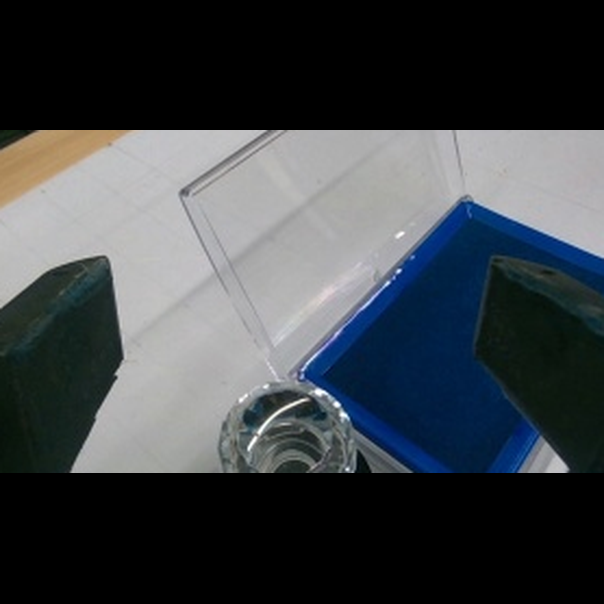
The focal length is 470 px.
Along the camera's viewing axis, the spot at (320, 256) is twenty centimetres out.
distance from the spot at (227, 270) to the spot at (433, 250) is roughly eleven centimetres
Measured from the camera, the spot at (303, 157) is seventeen centimetres away.
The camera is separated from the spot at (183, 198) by fourteen centimetres.
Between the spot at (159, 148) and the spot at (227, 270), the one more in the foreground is the spot at (227, 270).
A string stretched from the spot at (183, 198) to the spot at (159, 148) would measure twenty centimetres.
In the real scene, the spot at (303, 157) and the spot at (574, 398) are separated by twelve centimetres, point to point.
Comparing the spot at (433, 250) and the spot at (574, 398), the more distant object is the spot at (433, 250).
